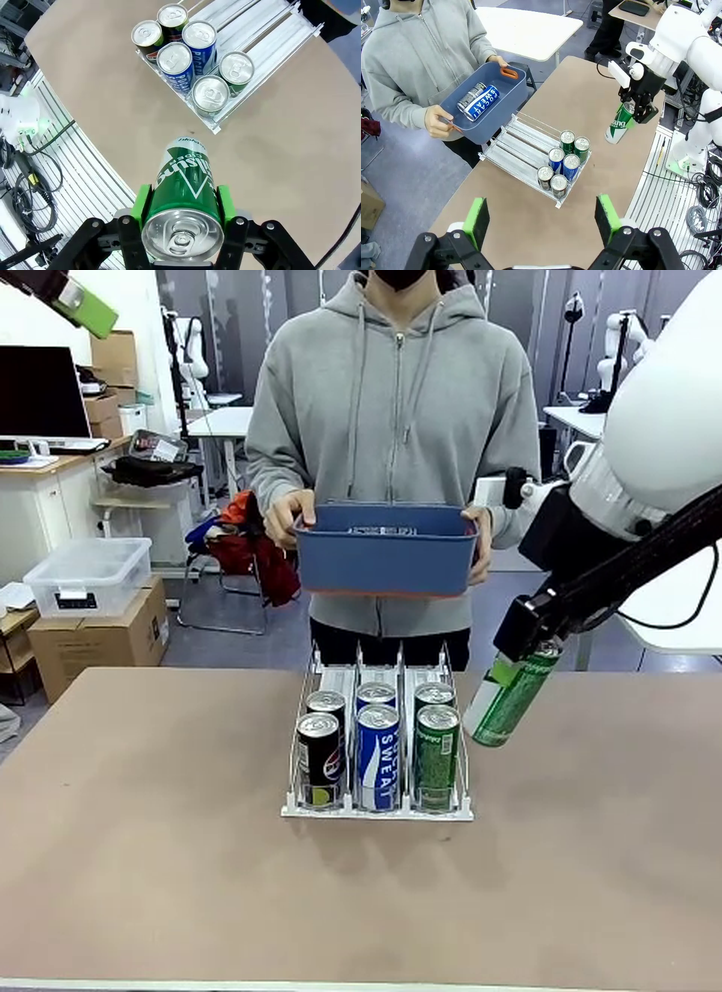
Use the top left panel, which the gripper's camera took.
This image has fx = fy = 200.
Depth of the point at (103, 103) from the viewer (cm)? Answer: around 44.3 centimetres
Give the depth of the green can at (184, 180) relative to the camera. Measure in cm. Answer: around 12.6 centimetres
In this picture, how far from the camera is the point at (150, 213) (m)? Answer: around 0.107 metres
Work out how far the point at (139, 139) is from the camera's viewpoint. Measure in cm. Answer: around 43.4 centimetres
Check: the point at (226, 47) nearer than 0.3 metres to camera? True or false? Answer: false
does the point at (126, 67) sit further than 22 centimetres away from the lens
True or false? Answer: true
